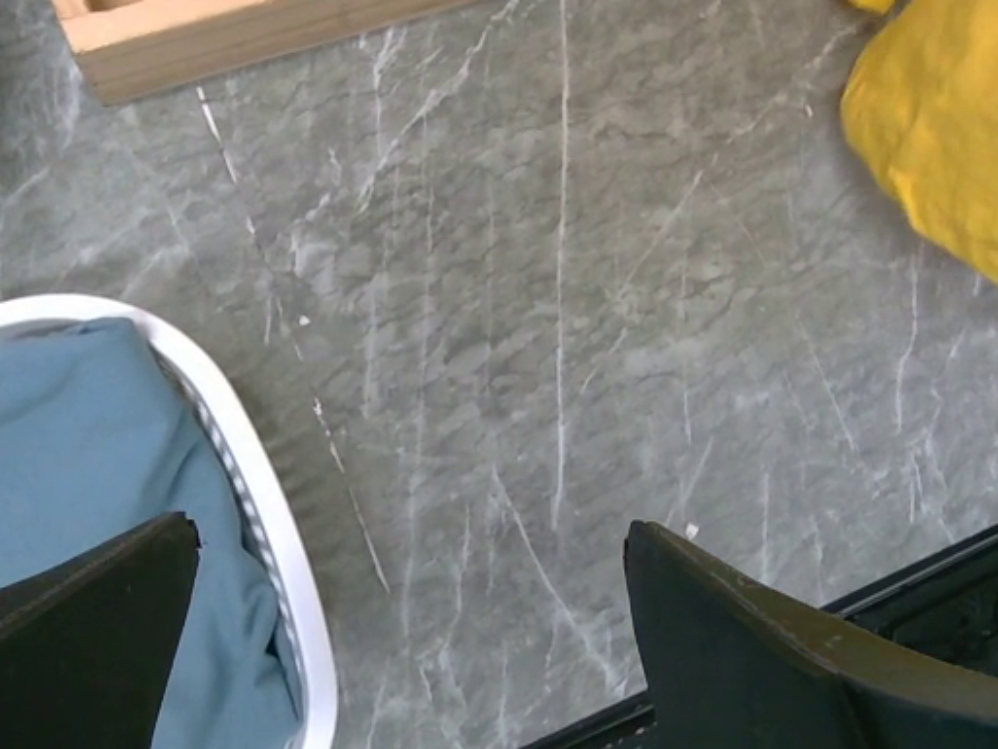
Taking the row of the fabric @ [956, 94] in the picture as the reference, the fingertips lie below it.
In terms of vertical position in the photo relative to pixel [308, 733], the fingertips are further up.
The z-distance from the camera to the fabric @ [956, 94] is 352 millimetres.
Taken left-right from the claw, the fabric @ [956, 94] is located 243 millimetres right.
